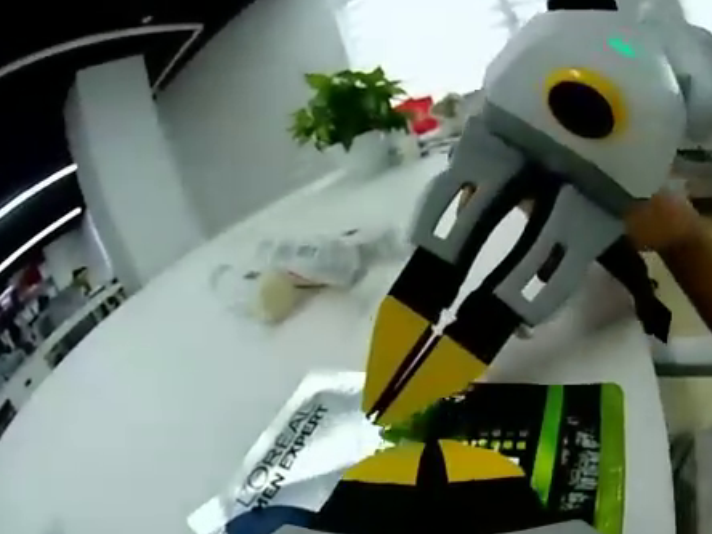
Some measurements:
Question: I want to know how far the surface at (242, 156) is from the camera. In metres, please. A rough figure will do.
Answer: 2.94

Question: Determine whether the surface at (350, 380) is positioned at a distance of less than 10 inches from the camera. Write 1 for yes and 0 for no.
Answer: 1

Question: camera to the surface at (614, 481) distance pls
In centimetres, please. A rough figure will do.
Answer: 7

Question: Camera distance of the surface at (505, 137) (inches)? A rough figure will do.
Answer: 5

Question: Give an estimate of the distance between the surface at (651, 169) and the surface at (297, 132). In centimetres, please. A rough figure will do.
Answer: 110

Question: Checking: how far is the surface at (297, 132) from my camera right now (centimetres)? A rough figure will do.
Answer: 106

